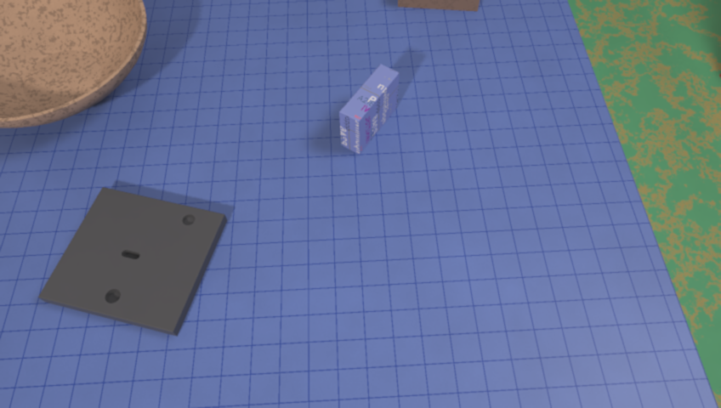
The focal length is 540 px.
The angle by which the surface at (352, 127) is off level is 90 degrees.
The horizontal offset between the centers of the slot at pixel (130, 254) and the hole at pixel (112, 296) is 0.028 meters.
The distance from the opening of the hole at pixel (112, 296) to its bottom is 0.005 meters.
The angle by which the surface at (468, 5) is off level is 90 degrees.
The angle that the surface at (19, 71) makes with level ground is 28 degrees.
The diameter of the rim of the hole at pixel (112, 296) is 0.009 meters.
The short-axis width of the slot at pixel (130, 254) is 0.005 meters.
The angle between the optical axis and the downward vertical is 31 degrees.
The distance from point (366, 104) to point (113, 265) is 0.190 meters.
